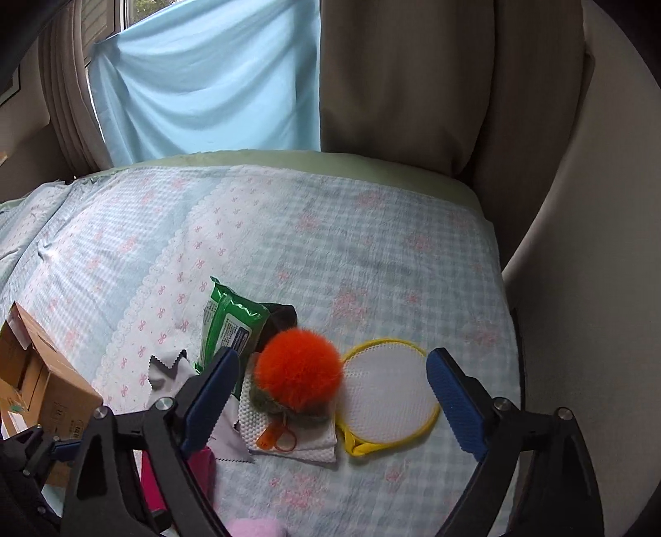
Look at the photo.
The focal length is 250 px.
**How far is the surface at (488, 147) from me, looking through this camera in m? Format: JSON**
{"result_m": 0.400}

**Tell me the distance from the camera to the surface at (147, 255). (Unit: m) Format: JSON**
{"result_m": 0.365}

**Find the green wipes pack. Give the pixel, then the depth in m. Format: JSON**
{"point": [227, 326], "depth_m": 0.213}

